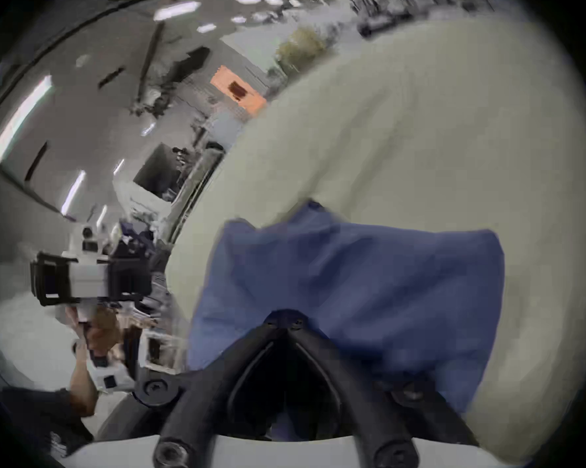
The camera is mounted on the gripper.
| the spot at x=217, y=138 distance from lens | 2.36 m. |
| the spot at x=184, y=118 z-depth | 5.74 m. |
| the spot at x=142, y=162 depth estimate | 5.03 m. |
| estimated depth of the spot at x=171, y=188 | 5.89 m. |
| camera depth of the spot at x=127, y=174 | 4.71 m. |
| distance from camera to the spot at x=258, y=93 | 5.79 m. |
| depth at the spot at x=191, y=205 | 1.66 m. |
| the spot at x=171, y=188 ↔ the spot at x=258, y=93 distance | 4.93 m. |
